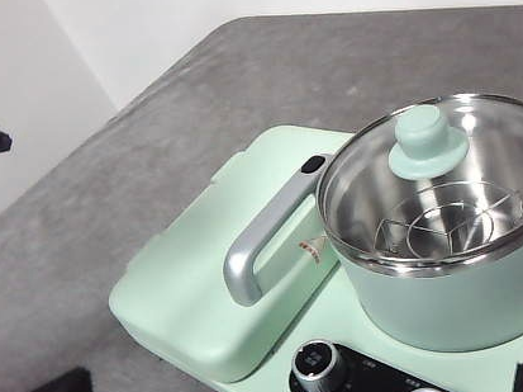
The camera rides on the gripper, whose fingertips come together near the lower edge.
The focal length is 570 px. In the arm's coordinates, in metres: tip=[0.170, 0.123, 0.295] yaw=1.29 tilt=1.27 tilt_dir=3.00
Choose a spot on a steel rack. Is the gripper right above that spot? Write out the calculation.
Steel rack: at (443, 227)
Going straight down, the gripper lands: below the picture
Offset right in the picture ≈ 0.036 m
Offset up in the picture ≈ 0.219 m
Picture right, in the arm's axes = (cos(yaw), sin(yaw)) = (cos(1.29), sin(1.29)) = (0.277, 0.961)
Picture up, in the arm's axes = (-sin(yaw), cos(yaw)) = (-0.961, 0.277)
Move = offset right × picture right + offset up × picture up = 0.036 × (0.277, 0.961) + 0.219 × (-0.961, 0.277) = (-0.200, 0.095) m
Goal = tip + move = (0.170, 0.123) + (-0.200, 0.095) = (-0.030, 0.218) m
Length of the move = √((-0.200)² + 0.095²) = 0.221 m
Lined up (within 0.02 m)? 0.221 ≥ 0.02, so no
